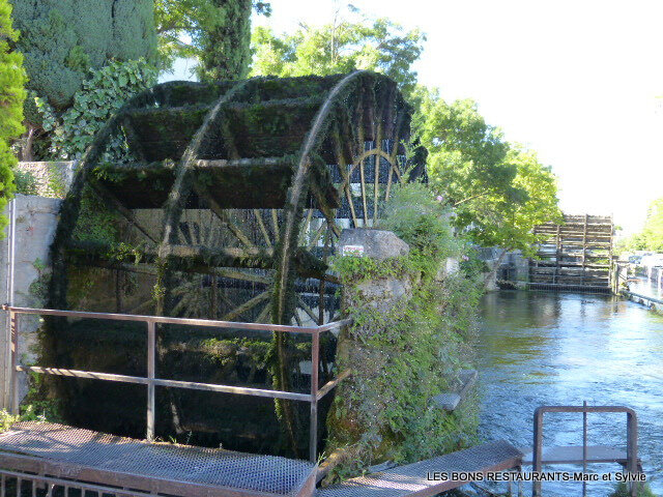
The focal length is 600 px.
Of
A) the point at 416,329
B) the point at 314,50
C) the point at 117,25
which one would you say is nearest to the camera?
the point at 416,329

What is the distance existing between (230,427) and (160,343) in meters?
0.99

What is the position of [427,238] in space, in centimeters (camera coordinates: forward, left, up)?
(546, -87, 9)

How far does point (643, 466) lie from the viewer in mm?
5820

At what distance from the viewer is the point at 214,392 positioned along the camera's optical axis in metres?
5.78

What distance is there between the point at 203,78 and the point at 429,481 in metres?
8.75

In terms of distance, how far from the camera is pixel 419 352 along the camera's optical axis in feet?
15.9

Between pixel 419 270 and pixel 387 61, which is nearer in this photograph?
pixel 419 270

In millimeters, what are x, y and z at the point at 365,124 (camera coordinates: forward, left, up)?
(7910, -443, 1629)

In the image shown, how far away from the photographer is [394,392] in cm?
462

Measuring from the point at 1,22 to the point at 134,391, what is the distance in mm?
3537

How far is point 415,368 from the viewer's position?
486 cm

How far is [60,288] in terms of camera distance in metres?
5.45

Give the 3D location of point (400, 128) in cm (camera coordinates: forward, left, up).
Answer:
(873, -100, 174)

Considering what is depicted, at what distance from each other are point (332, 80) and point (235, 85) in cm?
113

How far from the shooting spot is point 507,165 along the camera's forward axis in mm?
19984

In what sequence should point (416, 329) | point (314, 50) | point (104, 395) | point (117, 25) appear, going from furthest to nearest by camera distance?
1. point (314, 50)
2. point (117, 25)
3. point (104, 395)
4. point (416, 329)

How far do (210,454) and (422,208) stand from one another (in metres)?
2.95

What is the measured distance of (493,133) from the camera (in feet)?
69.1

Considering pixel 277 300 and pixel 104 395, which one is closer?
pixel 277 300

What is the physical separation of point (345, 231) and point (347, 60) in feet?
50.3

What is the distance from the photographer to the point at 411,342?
4.71 m
